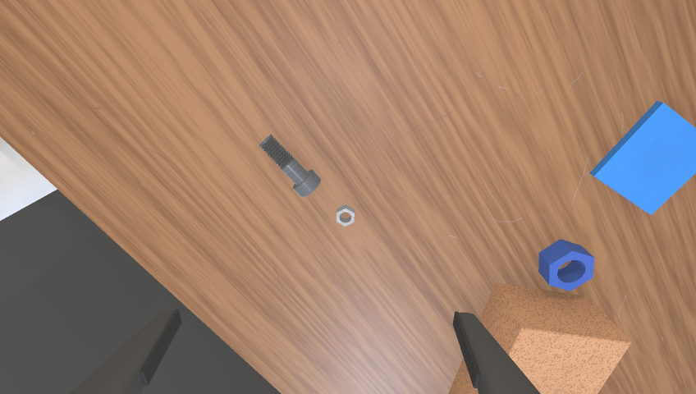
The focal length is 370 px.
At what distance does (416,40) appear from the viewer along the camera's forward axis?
0.734 feet

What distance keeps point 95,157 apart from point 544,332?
1.086 feet

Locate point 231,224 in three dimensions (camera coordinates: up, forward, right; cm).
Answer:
(-2.0, 27.5, -8.7)

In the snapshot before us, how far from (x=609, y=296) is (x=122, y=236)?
0.391m

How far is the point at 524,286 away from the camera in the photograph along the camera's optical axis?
0.300 m

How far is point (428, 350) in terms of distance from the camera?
0.328 m

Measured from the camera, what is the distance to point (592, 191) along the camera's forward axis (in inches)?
10.47

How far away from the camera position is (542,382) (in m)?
0.274

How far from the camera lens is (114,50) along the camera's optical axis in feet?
0.737

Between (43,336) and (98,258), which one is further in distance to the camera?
(98,258)

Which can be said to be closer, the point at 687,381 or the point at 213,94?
the point at 213,94

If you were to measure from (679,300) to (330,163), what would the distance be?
12.33 inches

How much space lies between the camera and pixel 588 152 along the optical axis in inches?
9.99

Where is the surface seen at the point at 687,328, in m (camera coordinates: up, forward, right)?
(-0.115, 0.320, 0.295)

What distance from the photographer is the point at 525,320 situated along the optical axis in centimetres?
26.0

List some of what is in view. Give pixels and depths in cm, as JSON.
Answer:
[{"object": "tile", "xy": [651, 158], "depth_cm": 25.0}, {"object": "nut", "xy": [342, 220], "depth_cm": 26.9}, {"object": "bolt", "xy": [291, 167], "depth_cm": 24.1}, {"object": "box", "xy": [551, 340], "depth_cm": 25.6}]

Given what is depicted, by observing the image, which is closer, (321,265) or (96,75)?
(96,75)

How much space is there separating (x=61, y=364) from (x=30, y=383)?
0.142 ft
